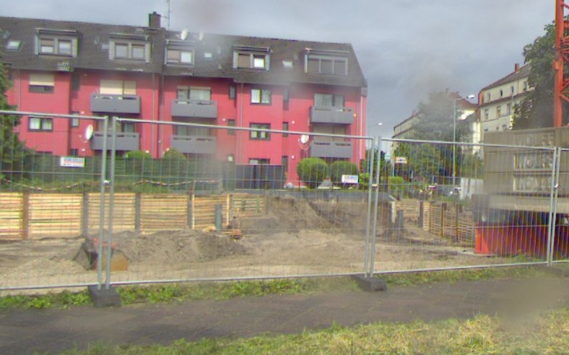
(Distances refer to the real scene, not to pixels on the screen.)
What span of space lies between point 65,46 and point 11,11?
7640mm

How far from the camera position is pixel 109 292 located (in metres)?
8.00

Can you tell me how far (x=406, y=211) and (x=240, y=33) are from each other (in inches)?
913

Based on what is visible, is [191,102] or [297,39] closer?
[191,102]

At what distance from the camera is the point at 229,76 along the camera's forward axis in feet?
195

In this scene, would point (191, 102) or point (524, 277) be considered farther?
point (191, 102)

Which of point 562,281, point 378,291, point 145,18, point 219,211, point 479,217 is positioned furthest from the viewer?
point 145,18

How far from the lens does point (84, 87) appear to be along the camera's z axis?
56.8 meters

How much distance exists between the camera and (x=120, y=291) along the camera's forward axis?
8.38 metres

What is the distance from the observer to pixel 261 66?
59779mm

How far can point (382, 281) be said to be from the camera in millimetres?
9387

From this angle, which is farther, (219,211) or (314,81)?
(314,81)

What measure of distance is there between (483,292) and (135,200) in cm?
3622

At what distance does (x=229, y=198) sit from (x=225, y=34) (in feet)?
72.8

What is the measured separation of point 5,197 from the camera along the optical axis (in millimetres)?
40329

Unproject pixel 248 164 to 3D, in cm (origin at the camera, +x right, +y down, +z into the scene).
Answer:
(-228, -87, 4831)

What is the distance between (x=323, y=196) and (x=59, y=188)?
1711cm

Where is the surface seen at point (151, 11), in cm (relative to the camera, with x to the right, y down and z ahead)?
(-1124, -1366, 6287)

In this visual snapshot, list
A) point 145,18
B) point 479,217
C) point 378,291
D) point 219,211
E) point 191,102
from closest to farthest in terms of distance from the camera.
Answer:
point 378,291, point 479,217, point 219,211, point 191,102, point 145,18

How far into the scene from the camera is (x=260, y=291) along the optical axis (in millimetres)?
9063

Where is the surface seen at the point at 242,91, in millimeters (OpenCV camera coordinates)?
(-3306, -6753, 58528)

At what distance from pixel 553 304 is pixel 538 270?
3.45 metres

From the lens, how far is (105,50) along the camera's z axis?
5719 centimetres
